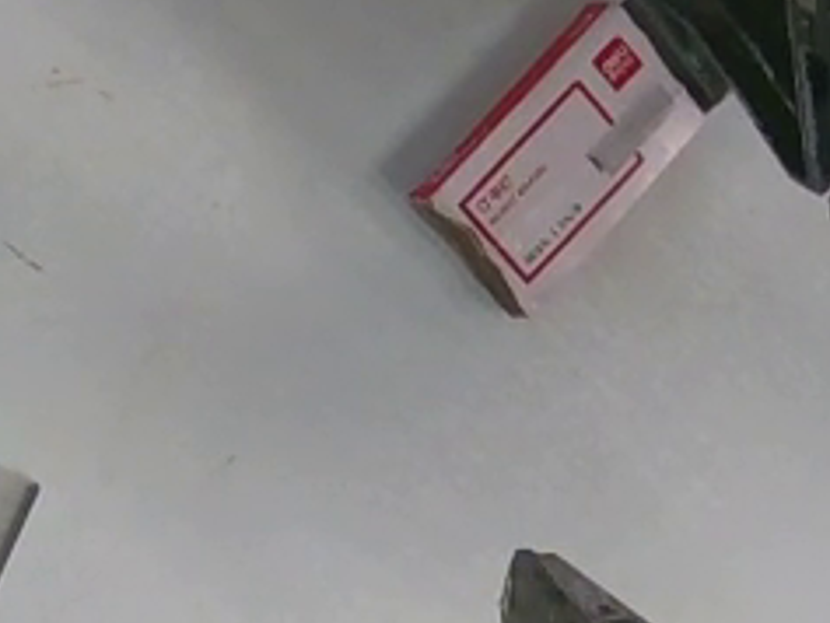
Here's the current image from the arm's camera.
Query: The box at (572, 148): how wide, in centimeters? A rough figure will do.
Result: 4
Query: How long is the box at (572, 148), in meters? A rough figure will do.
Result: 0.07
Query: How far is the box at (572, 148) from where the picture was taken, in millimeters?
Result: 318
